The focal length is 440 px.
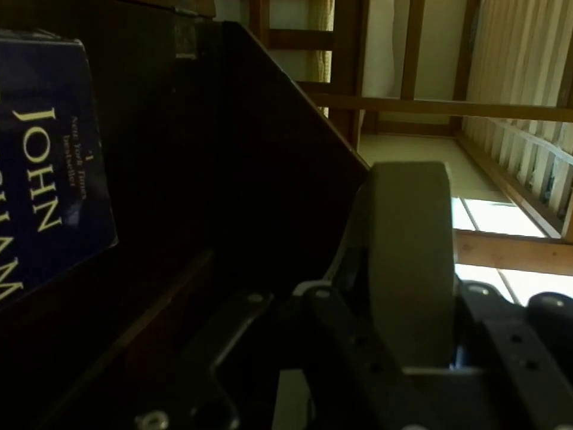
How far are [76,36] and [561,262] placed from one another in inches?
38.71

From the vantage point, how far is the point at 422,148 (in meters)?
2.460

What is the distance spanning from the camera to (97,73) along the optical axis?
0.275 meters

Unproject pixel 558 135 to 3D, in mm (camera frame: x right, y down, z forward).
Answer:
(762, -223, 1180)

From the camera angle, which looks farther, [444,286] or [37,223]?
[37,223]

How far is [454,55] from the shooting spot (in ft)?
8.168

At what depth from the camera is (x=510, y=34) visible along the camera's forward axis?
170.1 centimetres

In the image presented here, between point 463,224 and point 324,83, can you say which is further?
point 463,224

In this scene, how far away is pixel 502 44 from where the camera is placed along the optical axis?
5.876 feet

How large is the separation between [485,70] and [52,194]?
225.6 cm

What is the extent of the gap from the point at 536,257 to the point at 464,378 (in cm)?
96.7

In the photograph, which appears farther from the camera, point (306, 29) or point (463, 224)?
point (463, 224)

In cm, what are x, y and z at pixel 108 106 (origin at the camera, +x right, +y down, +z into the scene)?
(-11.3, -6.9, 28.9)

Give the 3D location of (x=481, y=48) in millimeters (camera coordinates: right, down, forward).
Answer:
(1003, -855, 2199)

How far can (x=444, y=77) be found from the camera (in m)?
2.545

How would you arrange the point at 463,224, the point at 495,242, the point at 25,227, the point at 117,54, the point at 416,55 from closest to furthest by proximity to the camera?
the point at 25,227 → the point at 117,54 → the point at 416,55 → the point at 495,242 → the point at 463,224

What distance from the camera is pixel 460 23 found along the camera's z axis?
2.429 m

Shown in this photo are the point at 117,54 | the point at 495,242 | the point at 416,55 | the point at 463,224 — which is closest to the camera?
the point at 117,54

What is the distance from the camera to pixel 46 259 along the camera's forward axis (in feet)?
0.683

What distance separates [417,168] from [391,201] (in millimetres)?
15

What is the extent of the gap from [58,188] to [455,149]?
2.471 m

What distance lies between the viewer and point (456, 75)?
99.05 inches

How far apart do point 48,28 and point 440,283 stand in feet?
0.759
